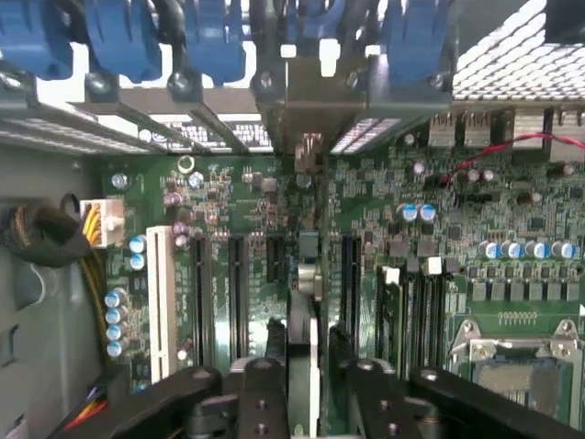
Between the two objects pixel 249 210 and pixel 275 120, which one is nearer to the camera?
pixel 275 120

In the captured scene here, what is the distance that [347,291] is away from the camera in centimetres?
19.8

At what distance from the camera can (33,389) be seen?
0.154 m

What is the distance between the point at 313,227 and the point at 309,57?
0.391 feet

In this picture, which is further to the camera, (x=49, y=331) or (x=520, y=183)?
(x=520, y=183)

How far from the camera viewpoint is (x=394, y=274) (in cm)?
18.0

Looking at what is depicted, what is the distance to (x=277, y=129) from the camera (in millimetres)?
126

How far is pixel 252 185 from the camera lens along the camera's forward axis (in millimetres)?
196

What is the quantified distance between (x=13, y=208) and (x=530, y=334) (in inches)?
10.30

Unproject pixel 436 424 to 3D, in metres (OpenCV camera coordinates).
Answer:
(0.037, 0.052, 0.091)

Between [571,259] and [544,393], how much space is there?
7.8 centimetres

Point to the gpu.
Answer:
[303, 303]

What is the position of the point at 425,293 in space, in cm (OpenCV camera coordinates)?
(7.2, 4.0, 19.5)

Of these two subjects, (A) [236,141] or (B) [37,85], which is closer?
(B) [37,85]

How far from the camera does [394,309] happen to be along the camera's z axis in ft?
0.627

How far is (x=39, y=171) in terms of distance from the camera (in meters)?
0.157

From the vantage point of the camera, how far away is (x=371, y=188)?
19.7 cm

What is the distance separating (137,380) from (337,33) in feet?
0.662
